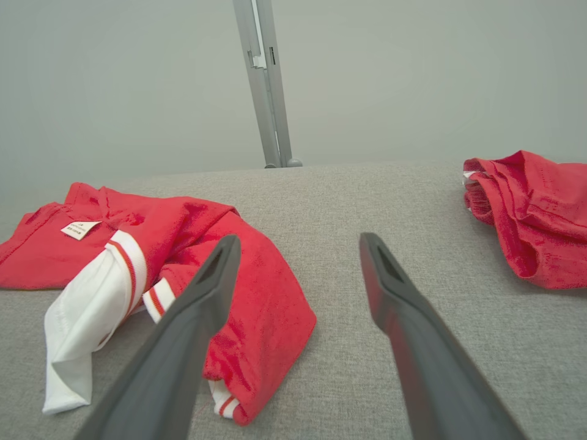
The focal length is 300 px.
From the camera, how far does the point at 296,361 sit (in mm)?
191

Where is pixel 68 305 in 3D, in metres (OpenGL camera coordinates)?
(-0.168, -0.064, -0.219)

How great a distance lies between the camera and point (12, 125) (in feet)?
2.73

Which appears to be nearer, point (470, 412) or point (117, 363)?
point (470, 412)

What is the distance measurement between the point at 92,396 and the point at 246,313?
0.12 meters

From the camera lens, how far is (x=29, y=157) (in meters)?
0.89

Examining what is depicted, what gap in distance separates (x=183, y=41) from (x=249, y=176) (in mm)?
434

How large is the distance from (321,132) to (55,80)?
69.7cm

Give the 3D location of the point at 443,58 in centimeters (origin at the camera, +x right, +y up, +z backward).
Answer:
(31.3, 33.6, -62.4)

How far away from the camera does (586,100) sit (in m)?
0.63

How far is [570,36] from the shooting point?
57.1 cm

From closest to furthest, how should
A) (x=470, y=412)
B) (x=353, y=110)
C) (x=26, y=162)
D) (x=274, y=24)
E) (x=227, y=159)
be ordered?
(x=470, y=412) < (x=274, y=24) < (x=353, y=110) < (x=227, y=159) < (x=26, y=162)

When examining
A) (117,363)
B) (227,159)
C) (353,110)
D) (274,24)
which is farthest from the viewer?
(227,159)

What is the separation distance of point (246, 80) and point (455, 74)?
45.8 centimetres

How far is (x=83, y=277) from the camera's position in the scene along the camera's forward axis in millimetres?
220

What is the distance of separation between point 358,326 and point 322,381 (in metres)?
0.04

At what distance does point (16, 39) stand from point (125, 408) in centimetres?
104.1

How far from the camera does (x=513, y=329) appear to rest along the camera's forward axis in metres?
0.19

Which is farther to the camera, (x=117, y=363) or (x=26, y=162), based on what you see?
(x=26, y=162)

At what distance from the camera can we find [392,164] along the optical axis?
423 mm

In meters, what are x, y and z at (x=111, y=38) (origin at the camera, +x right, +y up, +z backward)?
(-0.421, 0.421, -0.672)

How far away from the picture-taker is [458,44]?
0.60 m

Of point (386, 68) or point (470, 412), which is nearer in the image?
point (470, 412)
